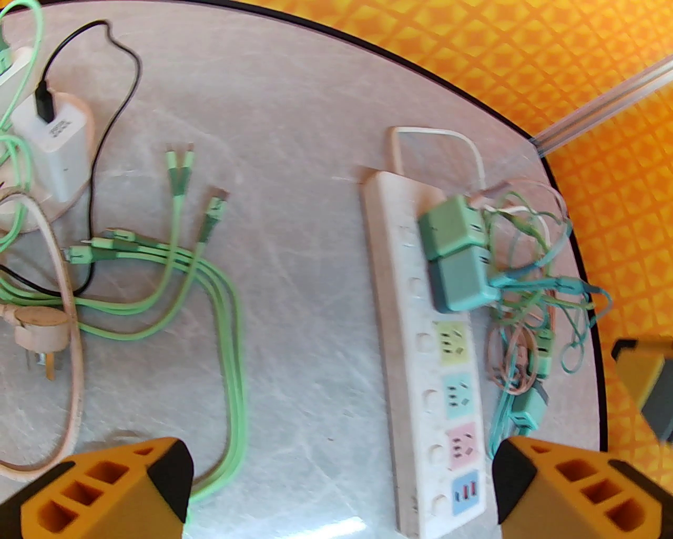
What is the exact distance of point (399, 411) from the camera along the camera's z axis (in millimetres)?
241

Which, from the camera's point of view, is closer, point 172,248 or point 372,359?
point 172,248

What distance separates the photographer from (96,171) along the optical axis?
191mm

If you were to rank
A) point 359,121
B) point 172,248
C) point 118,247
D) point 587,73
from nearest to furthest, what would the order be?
point 118,247 → point 172,248 → point 359,121 → point 587,73

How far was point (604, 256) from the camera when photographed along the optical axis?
1.779 feet

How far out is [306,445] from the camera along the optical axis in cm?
21.4

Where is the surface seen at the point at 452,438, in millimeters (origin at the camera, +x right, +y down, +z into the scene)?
(91, 119, 239)

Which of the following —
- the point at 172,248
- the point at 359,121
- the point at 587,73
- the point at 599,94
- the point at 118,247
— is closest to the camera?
the point at 118,247

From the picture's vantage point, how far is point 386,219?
0.885 ft

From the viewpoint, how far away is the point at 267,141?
0.27m

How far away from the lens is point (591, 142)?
54.4cm

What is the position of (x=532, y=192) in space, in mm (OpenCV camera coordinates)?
(336, -151, 510)

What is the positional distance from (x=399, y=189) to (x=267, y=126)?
0.12 meters

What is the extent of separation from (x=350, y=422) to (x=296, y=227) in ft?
0.48

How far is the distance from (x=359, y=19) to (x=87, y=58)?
0.35 meters

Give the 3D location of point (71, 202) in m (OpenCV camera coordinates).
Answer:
(-0.169, -0.051, 0.173)

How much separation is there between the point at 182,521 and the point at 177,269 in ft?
0.53

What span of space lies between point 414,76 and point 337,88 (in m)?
0.17

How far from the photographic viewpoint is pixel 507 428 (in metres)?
0.31

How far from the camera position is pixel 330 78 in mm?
335

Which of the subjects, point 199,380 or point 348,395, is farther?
point 348,395

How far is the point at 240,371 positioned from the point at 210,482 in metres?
0.07

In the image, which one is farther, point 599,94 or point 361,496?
point 599,94
